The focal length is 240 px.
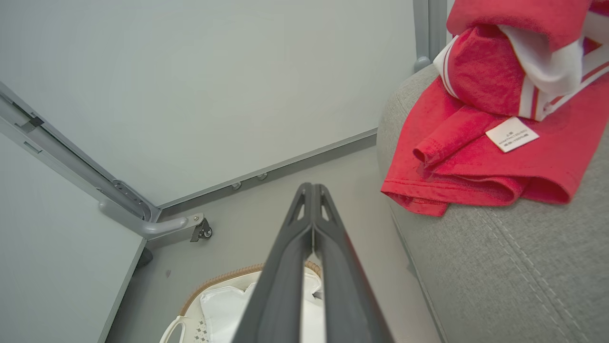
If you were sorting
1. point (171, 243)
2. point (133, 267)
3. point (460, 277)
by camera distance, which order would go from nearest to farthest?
1. point (460, 277)
2. point (133, 267)
3. point (171, 243)

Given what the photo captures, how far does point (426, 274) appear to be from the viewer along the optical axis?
279 mm

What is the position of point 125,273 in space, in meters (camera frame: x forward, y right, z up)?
(0.645, -0.510, -0.292)

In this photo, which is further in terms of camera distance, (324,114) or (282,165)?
(282,165)

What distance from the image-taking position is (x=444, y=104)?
0.246 metres

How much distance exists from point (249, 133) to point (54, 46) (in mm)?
474

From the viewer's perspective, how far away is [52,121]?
597 millimetres

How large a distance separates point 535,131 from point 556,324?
0.455 ft

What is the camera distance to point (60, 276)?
500mm

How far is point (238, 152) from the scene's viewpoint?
725 millimetres

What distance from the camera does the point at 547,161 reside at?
6.14 inches

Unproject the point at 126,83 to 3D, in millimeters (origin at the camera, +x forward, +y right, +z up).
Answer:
(558, -437, 214)

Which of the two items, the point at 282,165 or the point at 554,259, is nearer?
the point at 554,259

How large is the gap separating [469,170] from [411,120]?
114 millimetres

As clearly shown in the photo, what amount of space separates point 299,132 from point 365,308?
0.660 m

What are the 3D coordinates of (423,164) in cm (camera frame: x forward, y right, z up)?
(24.0, 12.3, 0.6)

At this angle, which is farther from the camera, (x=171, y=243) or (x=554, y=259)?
(x=171, y=243)

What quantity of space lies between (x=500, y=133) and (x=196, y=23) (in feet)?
1.890

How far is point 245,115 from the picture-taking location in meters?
0.646

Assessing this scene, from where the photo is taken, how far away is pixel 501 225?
0.572 ft

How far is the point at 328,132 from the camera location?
2.319 ft

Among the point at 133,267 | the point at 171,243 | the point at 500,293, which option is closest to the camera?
the point at 500,293

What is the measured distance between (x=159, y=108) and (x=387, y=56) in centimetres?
60.3
